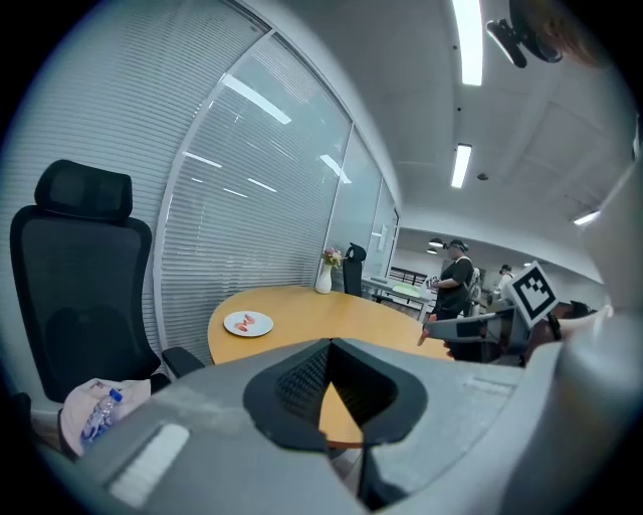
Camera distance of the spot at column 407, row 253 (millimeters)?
4060
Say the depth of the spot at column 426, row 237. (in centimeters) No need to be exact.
381
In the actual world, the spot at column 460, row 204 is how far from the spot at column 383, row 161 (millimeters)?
2622
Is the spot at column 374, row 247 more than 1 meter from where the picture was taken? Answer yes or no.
yes
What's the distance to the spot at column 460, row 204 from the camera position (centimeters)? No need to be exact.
286
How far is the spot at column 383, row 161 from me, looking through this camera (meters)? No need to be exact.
1.97
